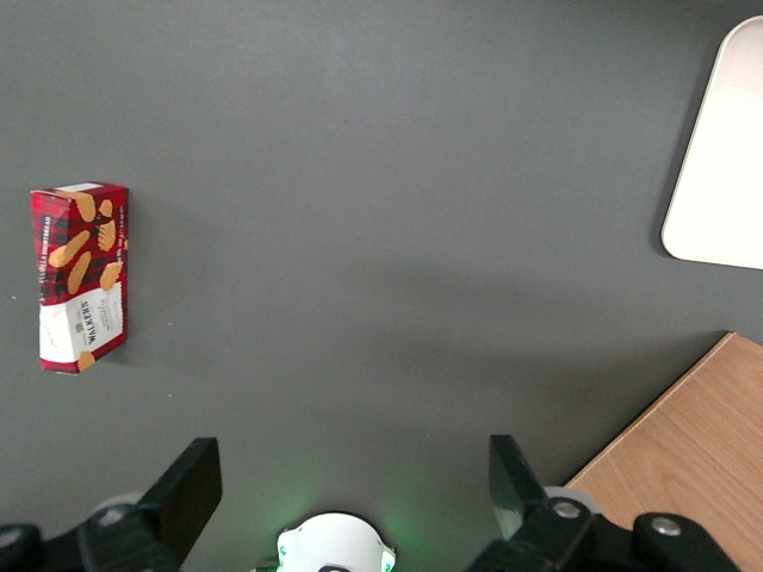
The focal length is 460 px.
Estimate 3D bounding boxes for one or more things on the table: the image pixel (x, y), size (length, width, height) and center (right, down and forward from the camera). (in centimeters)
- red cookie box: [81, 246]; [21.1, 5.2, 10.8]; [-35.0, -1.5, 55.0] cm

